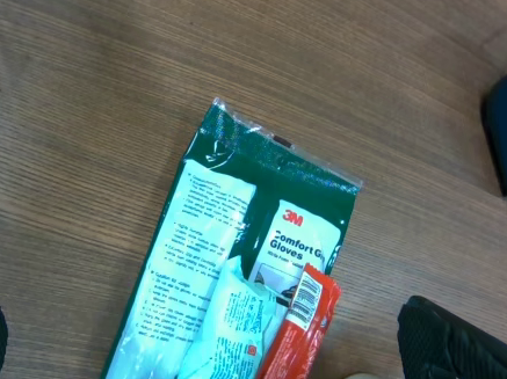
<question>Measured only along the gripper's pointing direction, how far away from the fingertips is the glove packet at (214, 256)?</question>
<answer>That'd be 0.129 m.</answer>
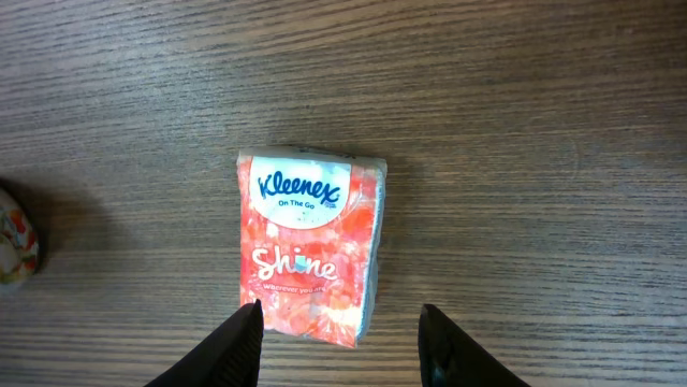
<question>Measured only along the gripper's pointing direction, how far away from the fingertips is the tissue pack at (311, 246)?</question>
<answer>That'd be 0.037 m.</answer>
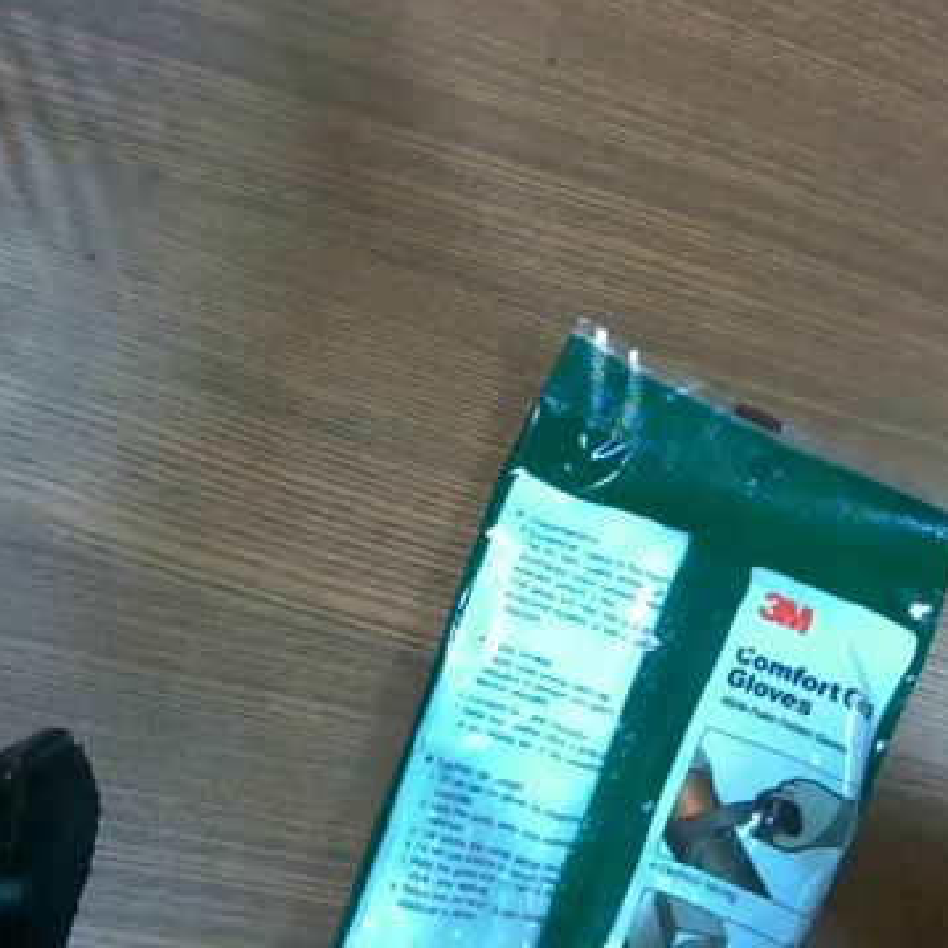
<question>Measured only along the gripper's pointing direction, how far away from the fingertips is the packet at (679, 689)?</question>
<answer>That'd be 0.115 m.</answer>
